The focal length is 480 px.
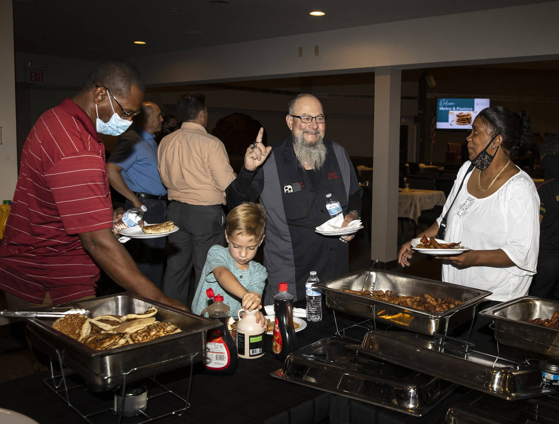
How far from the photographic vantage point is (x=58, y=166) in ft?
4.87

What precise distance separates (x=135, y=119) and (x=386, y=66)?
326cm

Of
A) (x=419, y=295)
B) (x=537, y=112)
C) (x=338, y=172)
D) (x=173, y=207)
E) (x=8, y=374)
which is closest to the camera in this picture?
(x=419, y=295)

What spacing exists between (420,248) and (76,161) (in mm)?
1424

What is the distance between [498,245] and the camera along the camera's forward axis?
2.17 metres

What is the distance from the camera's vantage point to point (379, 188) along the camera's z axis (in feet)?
19.9

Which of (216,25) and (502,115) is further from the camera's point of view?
(216,25)

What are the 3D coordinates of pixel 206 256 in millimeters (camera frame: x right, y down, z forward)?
(-572, 343, 3771)

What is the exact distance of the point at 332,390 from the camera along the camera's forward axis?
1276 mm

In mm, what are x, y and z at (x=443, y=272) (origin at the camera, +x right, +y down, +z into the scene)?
(820, 304, 2422)

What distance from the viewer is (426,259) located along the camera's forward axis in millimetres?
6641

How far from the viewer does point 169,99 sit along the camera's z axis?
36.3 ft

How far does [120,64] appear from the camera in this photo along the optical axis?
172cm

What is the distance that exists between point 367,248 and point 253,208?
218 inches

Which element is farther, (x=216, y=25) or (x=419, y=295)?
(x=216, y=25)

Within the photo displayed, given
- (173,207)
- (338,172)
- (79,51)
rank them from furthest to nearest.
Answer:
(79,51) > (173,207) > (338,172)

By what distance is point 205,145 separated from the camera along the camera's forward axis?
368 centimetres

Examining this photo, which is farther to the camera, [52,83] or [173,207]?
[52,83]

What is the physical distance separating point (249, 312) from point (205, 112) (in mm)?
2690

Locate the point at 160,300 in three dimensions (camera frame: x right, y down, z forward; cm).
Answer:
(-35, 26, 143)

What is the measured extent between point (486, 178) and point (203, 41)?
5548mm

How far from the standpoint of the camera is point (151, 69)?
8.12 m

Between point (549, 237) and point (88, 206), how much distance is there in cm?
299
